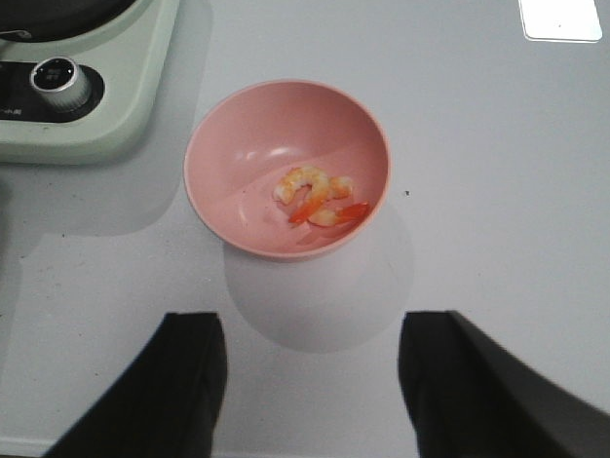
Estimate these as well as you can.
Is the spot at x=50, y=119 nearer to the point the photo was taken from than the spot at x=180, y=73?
yes

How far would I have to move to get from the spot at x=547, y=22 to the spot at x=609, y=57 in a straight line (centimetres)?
6.2 centimeters

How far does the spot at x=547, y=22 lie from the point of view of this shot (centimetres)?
43.7 centimeters

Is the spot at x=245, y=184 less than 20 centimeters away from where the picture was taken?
no

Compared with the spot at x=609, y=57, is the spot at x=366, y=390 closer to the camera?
yes

